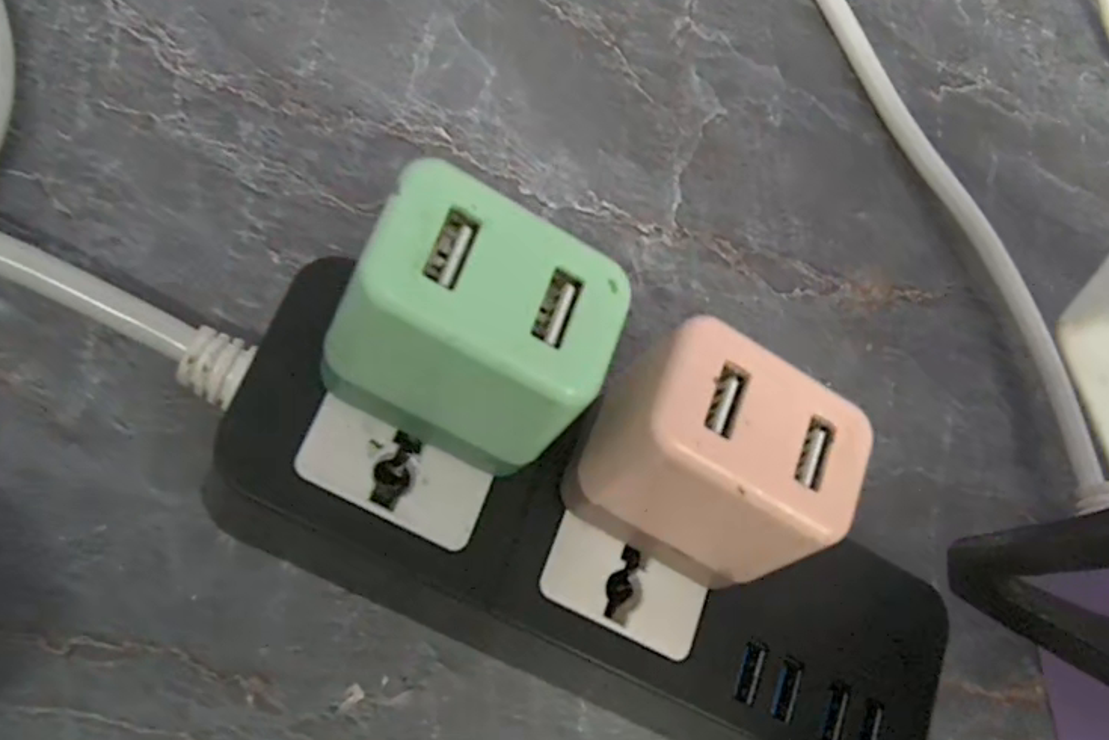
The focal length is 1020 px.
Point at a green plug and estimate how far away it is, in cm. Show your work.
Location: (474, 336)
Edges: (358, 265), (601, 386)
Size in the image = sqrt((601 - 358)^2 + (386 - 265)^2) = 271 px
Physical size ≈ 4.0 cm
Distance from the camera = focal length * physical size / size in the image = 1020 * 4.0 / 271 = 15.1 cm
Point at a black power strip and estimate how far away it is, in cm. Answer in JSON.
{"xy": [806, 681], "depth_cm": 21.7}
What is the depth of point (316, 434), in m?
0.19
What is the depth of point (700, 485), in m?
0.17
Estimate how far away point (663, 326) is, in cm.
25.8
